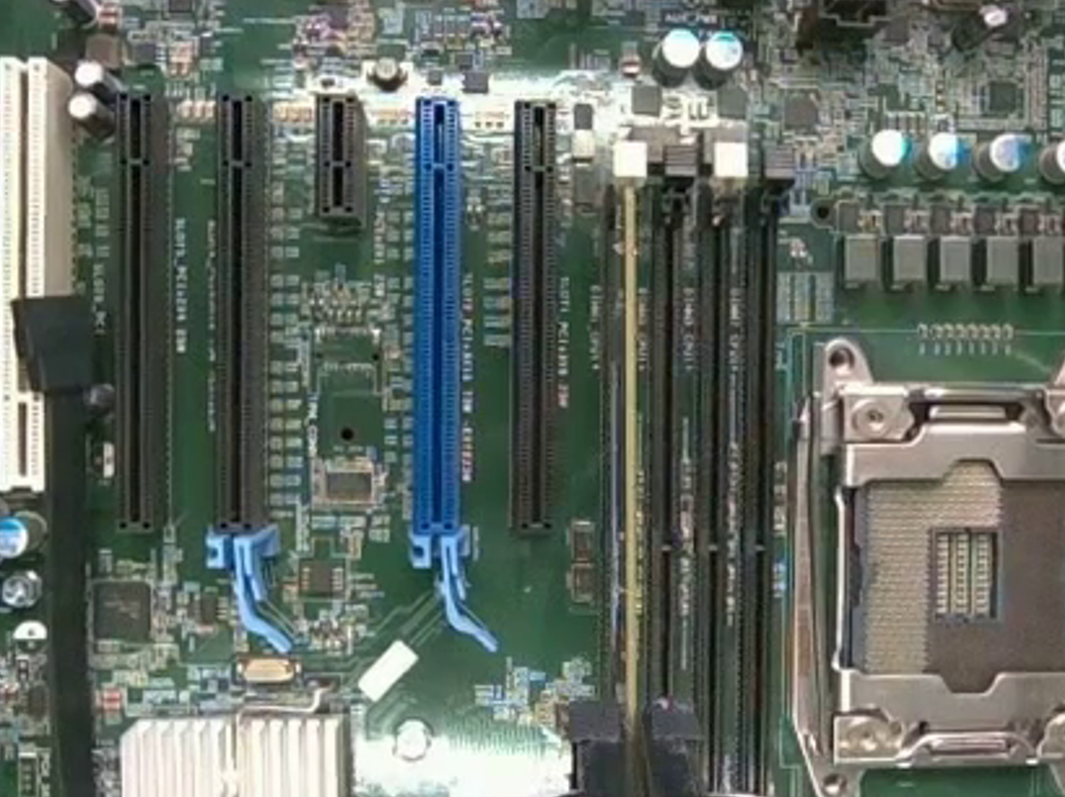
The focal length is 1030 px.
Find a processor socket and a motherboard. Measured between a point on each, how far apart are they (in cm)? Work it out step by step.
Processor socket: pixel (959, 639), depth ≈ 22.4 cm
Motherboard: pixel (653, 167), depth ≈ 21.6 cm
Offset in the image plane ≈ 12.3 cm
Depth offset = 22.4 - 21.6 = 0.8 cm
Total distance = √(offset in the image plane² + depth offset²) = √(12.3² + 0.8²) = 12.3 cm
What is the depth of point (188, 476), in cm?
21.6
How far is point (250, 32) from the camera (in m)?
0.215
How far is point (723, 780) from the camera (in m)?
0.221
